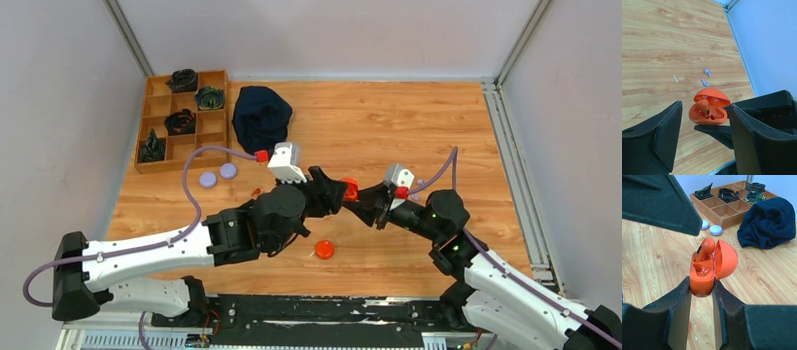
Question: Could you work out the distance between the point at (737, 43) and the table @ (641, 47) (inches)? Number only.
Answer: 22.2

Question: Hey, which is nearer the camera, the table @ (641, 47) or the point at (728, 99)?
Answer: point at (728, 99)

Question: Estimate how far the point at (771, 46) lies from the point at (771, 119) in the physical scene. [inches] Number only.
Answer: 23.3

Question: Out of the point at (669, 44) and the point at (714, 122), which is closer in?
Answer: point at (714, 122)

